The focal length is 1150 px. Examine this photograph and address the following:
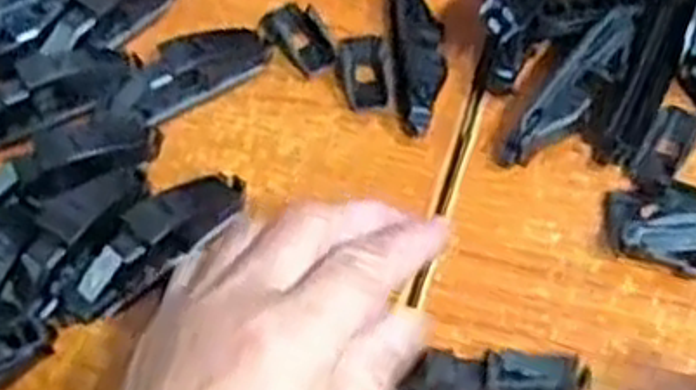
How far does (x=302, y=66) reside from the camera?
48.5 cm

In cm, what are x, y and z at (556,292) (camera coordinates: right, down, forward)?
(7.6, 3.5, 41.4)

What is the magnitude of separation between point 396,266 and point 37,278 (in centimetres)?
14.0

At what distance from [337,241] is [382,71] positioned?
0.139 meters

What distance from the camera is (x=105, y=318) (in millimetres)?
412

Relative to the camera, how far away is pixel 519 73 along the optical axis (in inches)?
18.68

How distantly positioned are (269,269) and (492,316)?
0.336 ft

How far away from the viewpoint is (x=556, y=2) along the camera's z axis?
47.5 cm

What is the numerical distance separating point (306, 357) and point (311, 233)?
50 millimetres

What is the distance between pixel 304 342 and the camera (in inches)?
12.61

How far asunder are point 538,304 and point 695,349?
57 mm

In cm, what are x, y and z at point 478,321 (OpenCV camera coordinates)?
(4.7, 4.5, 40.7)

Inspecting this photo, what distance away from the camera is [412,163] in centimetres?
45.4

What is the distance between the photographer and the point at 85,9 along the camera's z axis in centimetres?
49.1

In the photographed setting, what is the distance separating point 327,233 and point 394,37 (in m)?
0.149

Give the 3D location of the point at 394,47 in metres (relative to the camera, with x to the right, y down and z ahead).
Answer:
(0.020, -0.060, 0.479)

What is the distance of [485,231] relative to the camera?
0.431 m

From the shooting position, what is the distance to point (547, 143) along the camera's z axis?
438 mm
